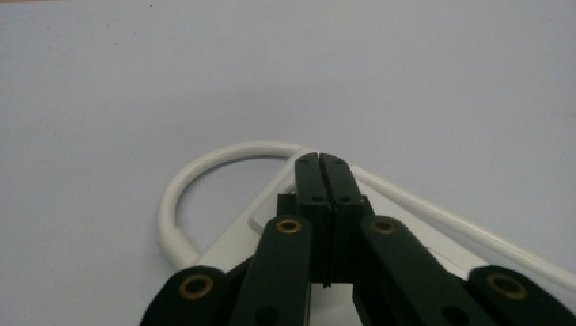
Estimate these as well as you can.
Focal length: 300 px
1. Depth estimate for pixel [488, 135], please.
About 0.174 m
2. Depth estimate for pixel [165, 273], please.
About 0.119 m
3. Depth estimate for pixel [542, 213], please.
About 0.148 m
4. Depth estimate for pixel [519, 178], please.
About 0.159 m
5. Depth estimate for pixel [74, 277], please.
About 0.115 m
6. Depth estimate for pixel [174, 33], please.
About 0.201 m
